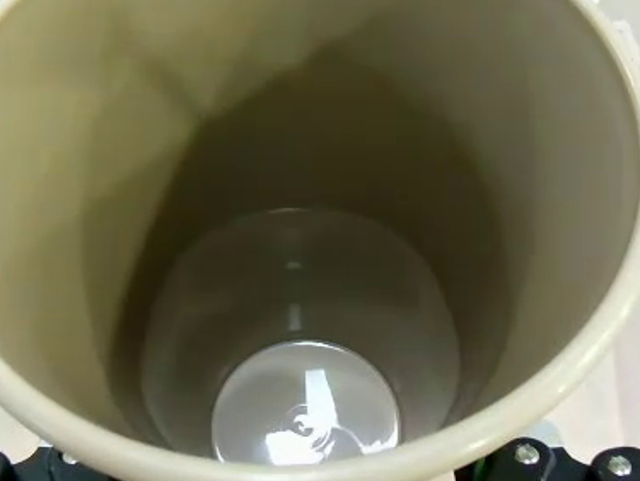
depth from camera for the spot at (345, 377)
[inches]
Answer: roughly 7.0 in
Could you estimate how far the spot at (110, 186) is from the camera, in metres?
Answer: roughly 0.129 m
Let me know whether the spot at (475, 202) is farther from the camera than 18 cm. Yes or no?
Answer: no
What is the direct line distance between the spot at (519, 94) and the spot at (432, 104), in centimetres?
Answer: roughly 2.5 cm
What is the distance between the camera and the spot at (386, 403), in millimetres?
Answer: roughly 173 mm
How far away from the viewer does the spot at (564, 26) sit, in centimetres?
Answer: roughly 9.5 cm
